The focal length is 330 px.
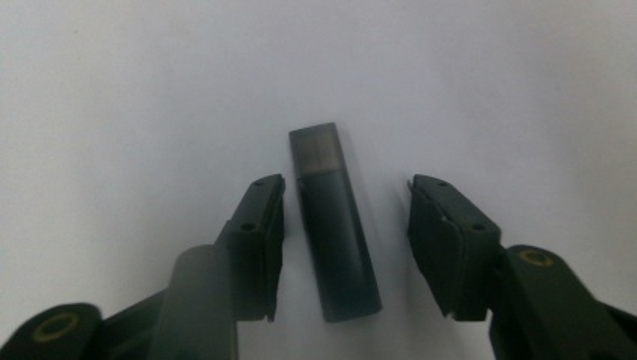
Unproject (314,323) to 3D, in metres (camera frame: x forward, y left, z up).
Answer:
(0.109, 0.001, -0.048)

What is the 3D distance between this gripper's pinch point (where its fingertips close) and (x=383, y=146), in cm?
2.3

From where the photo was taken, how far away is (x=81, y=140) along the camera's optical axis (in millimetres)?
118

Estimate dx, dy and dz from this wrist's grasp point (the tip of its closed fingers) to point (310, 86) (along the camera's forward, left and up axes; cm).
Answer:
(0.4, 1.2, 4.0)

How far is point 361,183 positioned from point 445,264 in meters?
0.045

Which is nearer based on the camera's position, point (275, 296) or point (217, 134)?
point (275, 296)

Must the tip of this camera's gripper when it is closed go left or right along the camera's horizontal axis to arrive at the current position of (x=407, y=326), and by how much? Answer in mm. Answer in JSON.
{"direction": "right", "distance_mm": 21}

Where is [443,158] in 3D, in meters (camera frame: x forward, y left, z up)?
(0.111, -0.043, 0.007)

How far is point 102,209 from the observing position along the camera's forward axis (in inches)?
4.56

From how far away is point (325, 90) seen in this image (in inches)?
4.56

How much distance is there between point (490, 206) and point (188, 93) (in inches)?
4.43

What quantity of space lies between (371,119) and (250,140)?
0.043 m

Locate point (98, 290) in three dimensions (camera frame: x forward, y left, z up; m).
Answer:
(0.113, 0.077, -0.039)

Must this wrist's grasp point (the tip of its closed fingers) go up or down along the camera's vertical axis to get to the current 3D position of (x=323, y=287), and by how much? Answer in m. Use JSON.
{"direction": "down", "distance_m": 0.027}

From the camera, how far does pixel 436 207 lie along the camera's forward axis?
0.077 m

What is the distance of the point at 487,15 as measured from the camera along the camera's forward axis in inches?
4.54

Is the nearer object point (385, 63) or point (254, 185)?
point (254, 185)

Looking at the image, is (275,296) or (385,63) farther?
(385,63)

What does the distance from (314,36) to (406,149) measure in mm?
52

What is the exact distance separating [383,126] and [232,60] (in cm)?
6.0

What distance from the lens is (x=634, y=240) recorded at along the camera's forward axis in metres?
0.105

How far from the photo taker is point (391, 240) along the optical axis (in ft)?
0.360

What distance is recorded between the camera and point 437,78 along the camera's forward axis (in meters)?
0.114

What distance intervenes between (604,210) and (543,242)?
2.3cm

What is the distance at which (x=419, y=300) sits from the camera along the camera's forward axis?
10.7 cm
